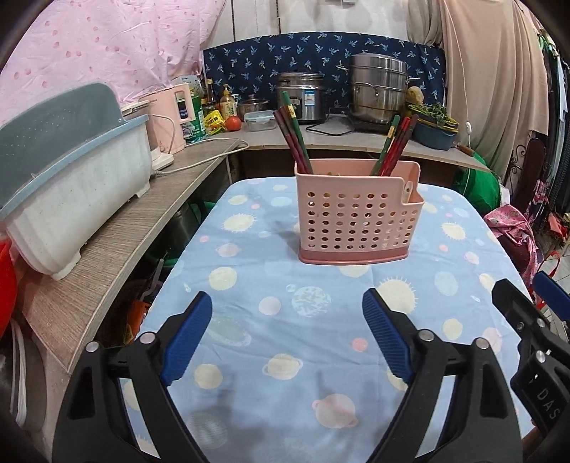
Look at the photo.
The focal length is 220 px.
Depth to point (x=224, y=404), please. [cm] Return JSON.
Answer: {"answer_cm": 17.8}
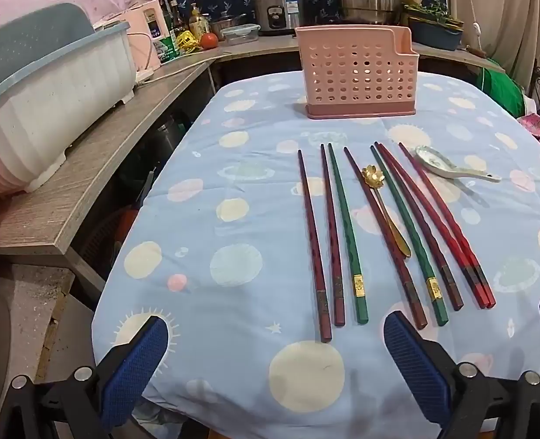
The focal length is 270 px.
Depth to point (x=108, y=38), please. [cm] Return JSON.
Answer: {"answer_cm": 35.0}
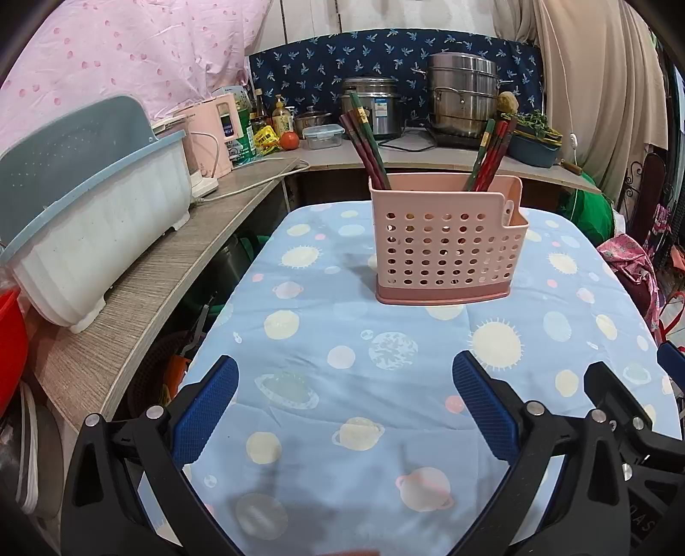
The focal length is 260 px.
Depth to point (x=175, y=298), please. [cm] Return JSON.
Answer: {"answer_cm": 29.0}
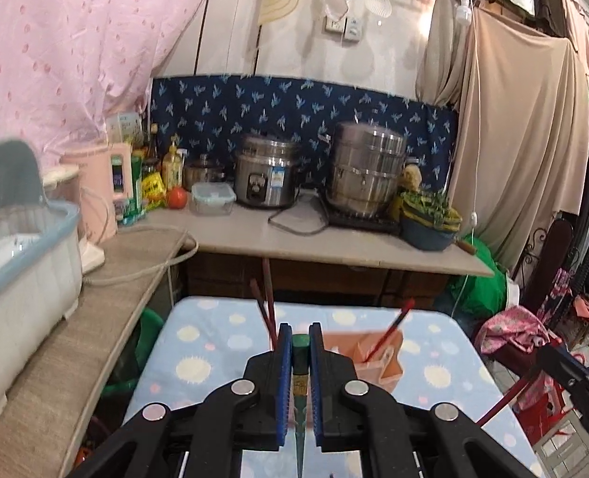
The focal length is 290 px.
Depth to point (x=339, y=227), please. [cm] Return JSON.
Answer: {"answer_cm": 103.4}
